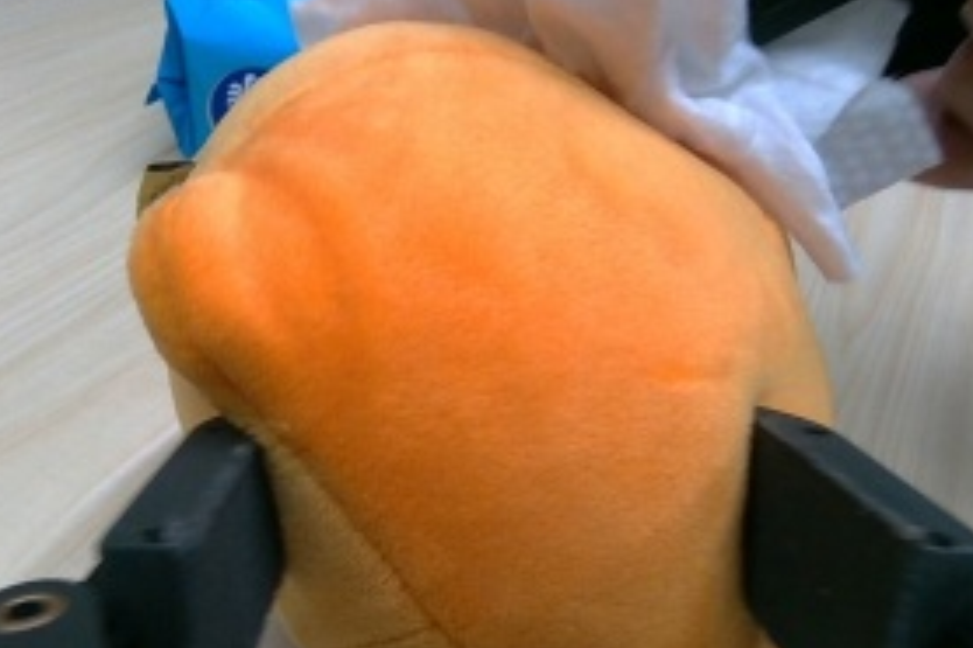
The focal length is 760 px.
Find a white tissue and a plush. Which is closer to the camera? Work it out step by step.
White tissue: pixel (785, 110), depth ≈ 11.5 cm
Plush: pixel (467, 288), depth ≈ 7.8 cm
Compare the depths: 7.8 < 11.5
Closer: plush
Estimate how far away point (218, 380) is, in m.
0.082
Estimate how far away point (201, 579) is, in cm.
6.5
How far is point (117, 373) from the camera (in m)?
0.229
